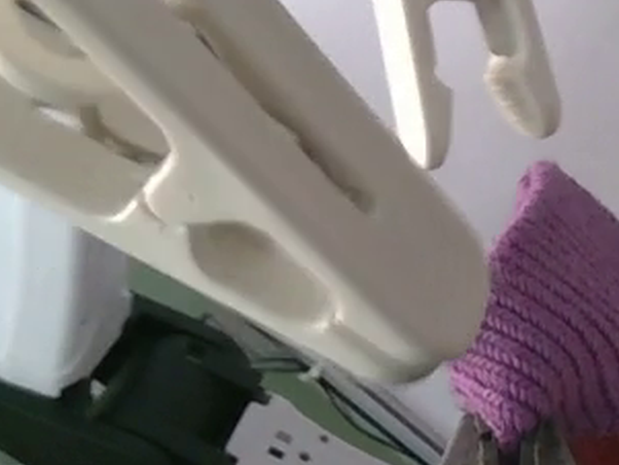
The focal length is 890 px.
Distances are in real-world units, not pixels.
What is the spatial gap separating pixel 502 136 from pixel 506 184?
4.0 cm

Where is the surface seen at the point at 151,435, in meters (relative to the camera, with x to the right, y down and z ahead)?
(-0.071, 0.095, 0.431)

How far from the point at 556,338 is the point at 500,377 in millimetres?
10

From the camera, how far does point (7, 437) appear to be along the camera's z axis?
440 millimetres

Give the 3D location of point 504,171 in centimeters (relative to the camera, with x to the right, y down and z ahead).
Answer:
(15.1, -4.8, 68.1)

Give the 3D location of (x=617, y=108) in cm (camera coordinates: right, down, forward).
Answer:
(22.2, -9.2, 62.3)

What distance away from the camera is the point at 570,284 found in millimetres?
130

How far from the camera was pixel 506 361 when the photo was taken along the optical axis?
127mm

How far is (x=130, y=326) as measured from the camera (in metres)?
0.477

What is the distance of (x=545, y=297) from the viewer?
12.9 cm

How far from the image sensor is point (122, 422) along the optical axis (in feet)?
1.418

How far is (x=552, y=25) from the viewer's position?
0.609m

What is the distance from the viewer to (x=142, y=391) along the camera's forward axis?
1.470ft

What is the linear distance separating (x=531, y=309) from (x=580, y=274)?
0.033 feet

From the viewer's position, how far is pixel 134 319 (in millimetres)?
478
